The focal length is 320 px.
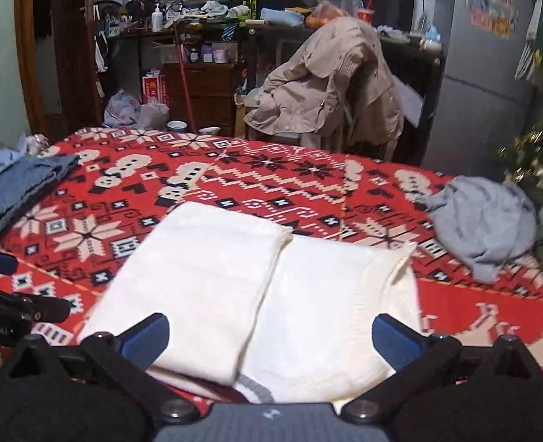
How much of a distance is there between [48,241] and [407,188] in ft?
1.802

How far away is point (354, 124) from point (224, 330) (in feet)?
3.391

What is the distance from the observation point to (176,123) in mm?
1904

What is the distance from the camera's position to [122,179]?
18.65 inches

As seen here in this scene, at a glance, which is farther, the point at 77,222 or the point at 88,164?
the point at 88,164

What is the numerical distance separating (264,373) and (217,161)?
0.396m

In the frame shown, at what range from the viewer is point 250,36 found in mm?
1429

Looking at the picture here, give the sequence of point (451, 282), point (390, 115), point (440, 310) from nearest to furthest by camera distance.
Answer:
point (440, 310)
point (451, 282)
point (390, 115)

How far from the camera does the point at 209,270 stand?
0.290 meters

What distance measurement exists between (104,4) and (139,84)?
77.0cm

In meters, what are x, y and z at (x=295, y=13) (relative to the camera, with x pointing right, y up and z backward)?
(0.120, 1.028, -1.327)

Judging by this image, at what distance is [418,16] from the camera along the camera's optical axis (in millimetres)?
1516

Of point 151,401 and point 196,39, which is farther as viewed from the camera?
point 196,39

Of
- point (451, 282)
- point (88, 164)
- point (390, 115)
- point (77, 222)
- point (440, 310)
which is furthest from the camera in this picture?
point (390, 115)

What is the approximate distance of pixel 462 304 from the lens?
0.291 metres

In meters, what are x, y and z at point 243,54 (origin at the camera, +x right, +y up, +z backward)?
(-0.166, 0.995, -1.703)

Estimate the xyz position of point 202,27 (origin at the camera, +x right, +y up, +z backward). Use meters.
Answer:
(-0.396, 1.130, -1.563)

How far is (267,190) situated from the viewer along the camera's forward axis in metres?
0.465

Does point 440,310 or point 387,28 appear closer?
point 440,310

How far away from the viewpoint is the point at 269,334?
250 mm

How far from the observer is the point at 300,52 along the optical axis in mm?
1088

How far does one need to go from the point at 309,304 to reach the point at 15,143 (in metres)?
1.969

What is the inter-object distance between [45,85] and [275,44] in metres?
2.363
